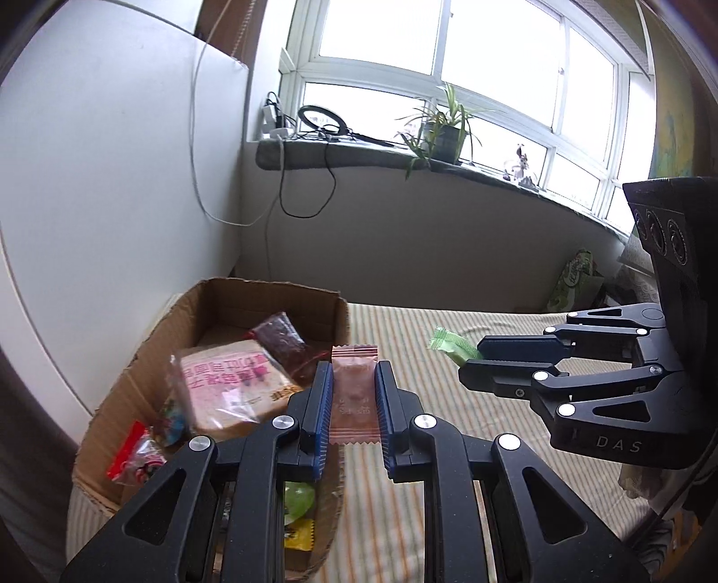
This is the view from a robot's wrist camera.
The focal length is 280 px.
Tell me if pixel <571, 306> is beyond 430 mm from the camera. True or false?

True

Depth-wise, which is further back, pixel <588, 337> or pixel <390, 86>? Reply in plain English.

Pixel <390, 86> is the farther one.

Is pixel <320, 159> or the pink packet at <353, 395> the nearer one? Reply in plain English.

I'd say the pink packet at <353, 395>.

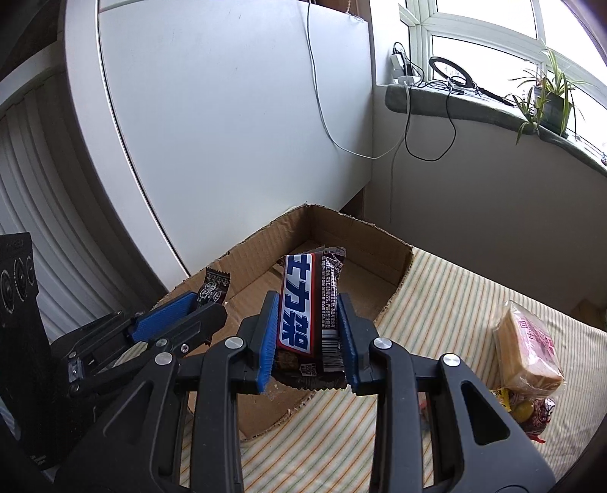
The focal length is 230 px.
Tell me if the box at <378, 243> is beyond 170 mm from the camera. True or false?

True

Depth-wise, which is further back, the striped cloth at <436, 303> or the brown chocolate bar at <300, 303>? Reply in plain English.

The striped cloth is the farther one.

Is pixel <295, 53> or pixel <448, 113> the nearer one? Reply in plain English.

I'd say pixel <295, 53>.

